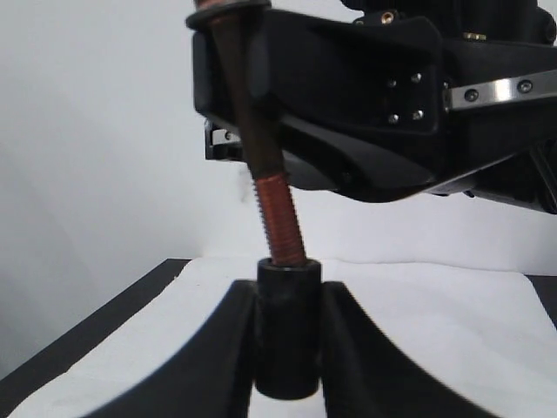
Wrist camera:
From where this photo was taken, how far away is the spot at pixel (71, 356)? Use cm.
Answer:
54.6 cm
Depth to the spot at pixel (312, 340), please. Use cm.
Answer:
10.6 cm
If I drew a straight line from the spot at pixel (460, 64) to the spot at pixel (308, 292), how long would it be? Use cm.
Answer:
9.2 cm
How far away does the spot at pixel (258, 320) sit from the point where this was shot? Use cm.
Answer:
10.8 cm
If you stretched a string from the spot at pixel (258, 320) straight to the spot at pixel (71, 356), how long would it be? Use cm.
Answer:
53.7 cm
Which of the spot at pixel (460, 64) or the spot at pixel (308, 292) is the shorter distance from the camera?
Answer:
the spot at pixel (308, 292)
